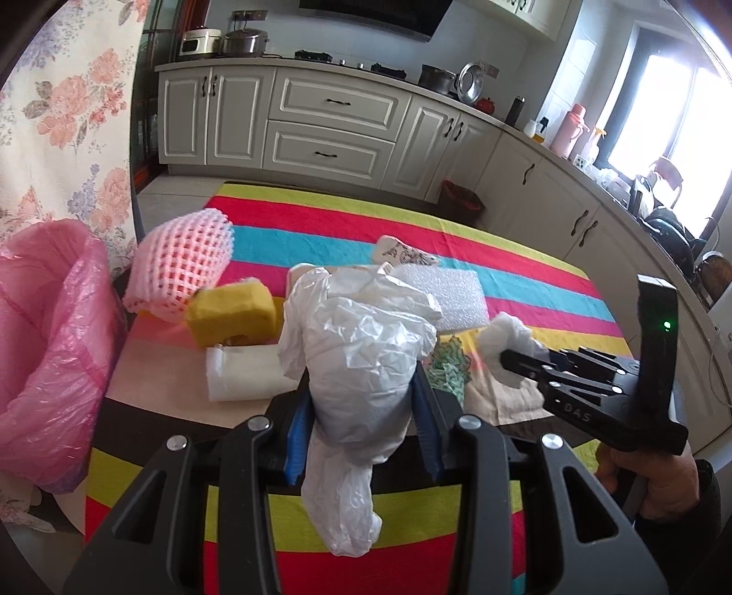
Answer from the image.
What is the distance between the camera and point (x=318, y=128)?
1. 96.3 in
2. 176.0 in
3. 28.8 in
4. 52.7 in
4. 52.7 in
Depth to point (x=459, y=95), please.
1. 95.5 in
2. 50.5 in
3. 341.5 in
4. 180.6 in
2. 50.5 in
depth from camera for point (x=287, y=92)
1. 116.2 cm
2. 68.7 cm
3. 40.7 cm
1. 116.2 cm
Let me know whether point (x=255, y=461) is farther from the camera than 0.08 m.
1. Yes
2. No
2. No
